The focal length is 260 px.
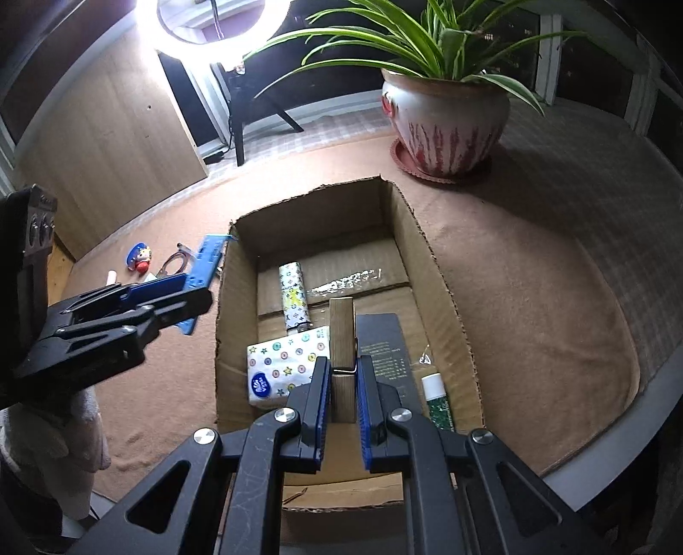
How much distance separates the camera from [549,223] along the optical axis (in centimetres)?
25.0

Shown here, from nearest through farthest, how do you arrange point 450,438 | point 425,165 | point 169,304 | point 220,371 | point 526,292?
point 450,438, point 169,304, point 220,371, point 526,292, point 425,165

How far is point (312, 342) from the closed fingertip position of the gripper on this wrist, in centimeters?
7.9

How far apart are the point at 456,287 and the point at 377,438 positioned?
202 mm

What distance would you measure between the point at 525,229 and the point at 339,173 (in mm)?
265

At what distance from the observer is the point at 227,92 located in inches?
15.80

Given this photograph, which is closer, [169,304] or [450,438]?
[450,438]

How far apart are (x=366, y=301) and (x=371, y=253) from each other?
0.05 metres

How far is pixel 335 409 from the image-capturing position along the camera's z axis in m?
0.12

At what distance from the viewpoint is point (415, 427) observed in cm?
7.1

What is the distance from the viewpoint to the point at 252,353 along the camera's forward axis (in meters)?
0.21

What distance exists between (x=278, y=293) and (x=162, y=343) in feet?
0.57

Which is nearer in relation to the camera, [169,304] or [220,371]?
[169,304]

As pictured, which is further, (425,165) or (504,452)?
(425,165)

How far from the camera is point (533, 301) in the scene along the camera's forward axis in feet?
0.70

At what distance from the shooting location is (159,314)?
121mm

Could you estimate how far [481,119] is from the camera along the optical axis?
20.2 cm

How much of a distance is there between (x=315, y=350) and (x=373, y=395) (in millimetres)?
116

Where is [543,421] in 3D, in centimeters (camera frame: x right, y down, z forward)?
(17.5, 10.9, 16.1)

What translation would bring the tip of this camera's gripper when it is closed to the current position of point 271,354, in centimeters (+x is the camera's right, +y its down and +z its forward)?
(-5.9, 1.0, 7.6)

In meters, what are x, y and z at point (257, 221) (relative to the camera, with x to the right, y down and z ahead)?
(-0.088, -0.078, 0.257)

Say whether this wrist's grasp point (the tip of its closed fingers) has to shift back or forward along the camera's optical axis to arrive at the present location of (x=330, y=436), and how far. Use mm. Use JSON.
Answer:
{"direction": "forward", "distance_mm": 62}

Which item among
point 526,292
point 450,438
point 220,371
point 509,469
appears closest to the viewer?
point 509,469

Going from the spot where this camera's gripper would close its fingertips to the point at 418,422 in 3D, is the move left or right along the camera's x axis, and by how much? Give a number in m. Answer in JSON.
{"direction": "right", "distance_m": 0.022}

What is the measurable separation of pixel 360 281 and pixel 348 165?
21.2 cm

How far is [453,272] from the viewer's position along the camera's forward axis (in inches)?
9.69

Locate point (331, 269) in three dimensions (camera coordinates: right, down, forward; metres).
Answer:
(-0.012, -0.027, 0.267)
